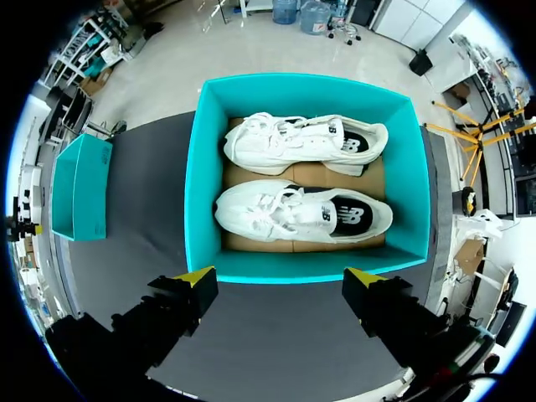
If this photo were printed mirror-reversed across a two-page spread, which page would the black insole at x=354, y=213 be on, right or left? Left
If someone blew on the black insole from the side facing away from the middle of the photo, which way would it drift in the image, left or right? Left
